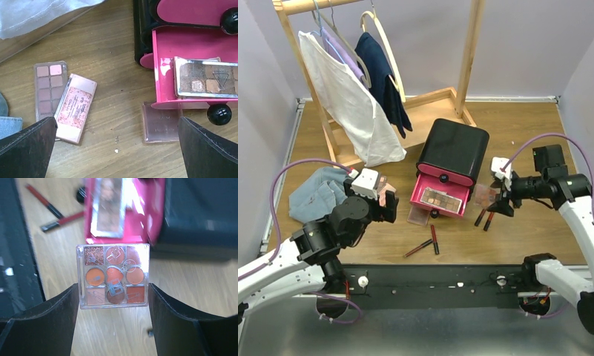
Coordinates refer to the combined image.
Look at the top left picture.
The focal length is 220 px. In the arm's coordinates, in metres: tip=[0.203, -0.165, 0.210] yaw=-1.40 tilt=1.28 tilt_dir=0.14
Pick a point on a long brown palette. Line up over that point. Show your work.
Long brown palette: at (219, 77)
Spot straight below the gripper: (105, 158)
Offset right in the picture ≈ 0.150 m
Offset up in the picture ≈ 0.099 m
Picture right, in the arm's axes = (cos(yaw), sin(yaw)) = (cos(-1.40), sin(-1.40)) = (0.170, -0.985)
Picture up, in the arm's axes = (-sin(yaw), cos(yaw)) = (0.985, 0.170)
Move = offset right · picture right + offset up · picture up = 0.150 · (0.170, -0.985) + 0.099 · (0.985, 0.170) = (0.123, -0.131) m
Goal = tip + move = (0.203, -0.165) + (0.123, -0.131) = (0.326, -0.296) m
Distance to move = √(0.123² + (-0.131)²) = 0.180 m
Lined up before the move (within 0.02 m)? 0.180 ≥ 0.02, so no
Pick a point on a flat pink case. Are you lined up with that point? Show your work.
Flat pink case: at (161, 124)
Spot straight below the gripper: (105, 158)
Offset right in the picture ≈ 0.084 m
Offset up in the picture ≈ 0.051 m
Picture right, in the arm's axes = (cos(yaw), sin(yaw)) = (cos(-1.40), sin(-1.40)) = (0.170, -0.985)
Picture up, in the arm's axes = (-sin(yaw), cos(yaw)) = (0.985, 0.170)
Move = offset right · picture right + offset up · picture up = 0.084 · (0.170, -0.985) + 0.051 · (0.985, 0.170) = (0.065, -0.074) m
Goal = tip + move = (0.203, -0.165) + (0.065, -0.074) = (0.268, -0.239) m
Distance to move = √(0.065² + (-0.074)²) = 0.098 m
Lined up (within 0.02 m)? 0.098 ≥ 0.02, so no
